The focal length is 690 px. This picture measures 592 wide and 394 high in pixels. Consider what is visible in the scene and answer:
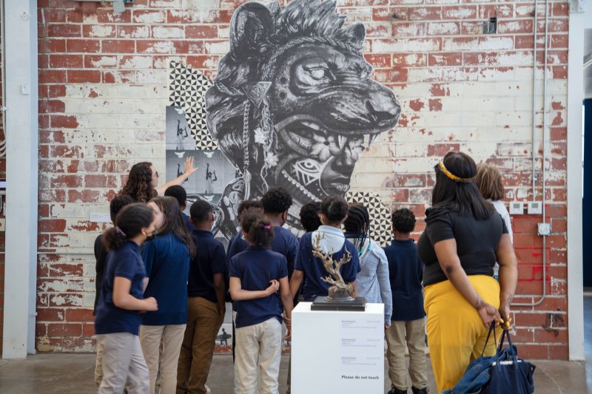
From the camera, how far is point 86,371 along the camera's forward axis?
21.2 ft

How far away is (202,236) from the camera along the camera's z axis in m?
5.24

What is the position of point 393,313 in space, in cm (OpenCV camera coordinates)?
(76, 90, 536)

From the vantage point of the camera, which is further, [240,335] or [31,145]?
[31,145]

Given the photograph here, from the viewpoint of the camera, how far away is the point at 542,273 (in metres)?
6.86

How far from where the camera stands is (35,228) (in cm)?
710

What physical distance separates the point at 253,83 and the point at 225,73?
1.00 ft

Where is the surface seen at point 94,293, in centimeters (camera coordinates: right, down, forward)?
(-209, 100, 713)

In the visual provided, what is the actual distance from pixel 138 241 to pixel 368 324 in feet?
4.96

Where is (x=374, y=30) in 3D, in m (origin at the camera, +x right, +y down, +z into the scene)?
(0.80, -1.69, 7.01)

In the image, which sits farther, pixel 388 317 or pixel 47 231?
pixel 47 231

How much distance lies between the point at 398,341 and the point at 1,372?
3.75 meters

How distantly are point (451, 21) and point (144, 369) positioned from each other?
4642 mm

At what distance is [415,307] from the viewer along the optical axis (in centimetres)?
538

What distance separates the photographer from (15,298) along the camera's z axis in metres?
6.98

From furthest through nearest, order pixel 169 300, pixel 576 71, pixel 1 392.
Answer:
1. pixel 576 71
2. pixel 1 392
3. pixel 169 300

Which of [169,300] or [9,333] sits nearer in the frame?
[169,300]

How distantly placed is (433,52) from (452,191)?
3.40m

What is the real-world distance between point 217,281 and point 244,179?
206 cm

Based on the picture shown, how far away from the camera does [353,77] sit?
23.1 feet

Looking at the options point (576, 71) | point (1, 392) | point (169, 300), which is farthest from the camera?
point (576, 71)

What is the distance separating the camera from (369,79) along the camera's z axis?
702cm

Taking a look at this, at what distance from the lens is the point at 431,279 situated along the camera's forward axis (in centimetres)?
393
